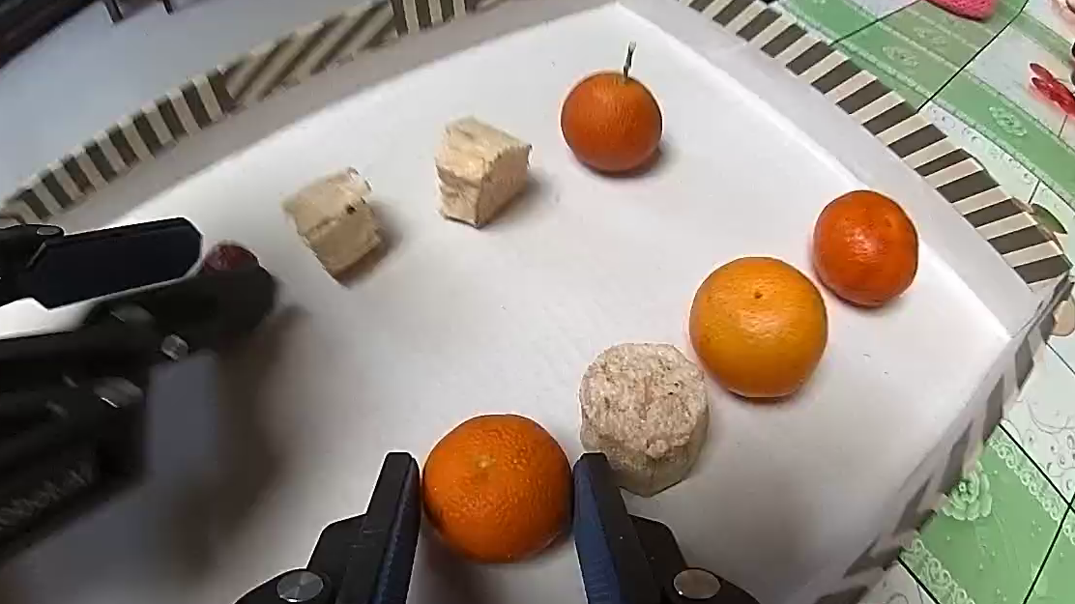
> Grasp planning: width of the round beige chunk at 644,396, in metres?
roughly 0.027 metres
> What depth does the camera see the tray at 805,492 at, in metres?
roughly 0.123 metres
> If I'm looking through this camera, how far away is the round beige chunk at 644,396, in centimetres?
roughly 12.2 centimetres
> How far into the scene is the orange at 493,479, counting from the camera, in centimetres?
roughly 10.9 centimetres
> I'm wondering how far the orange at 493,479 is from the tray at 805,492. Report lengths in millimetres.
roughly 77 millimetres
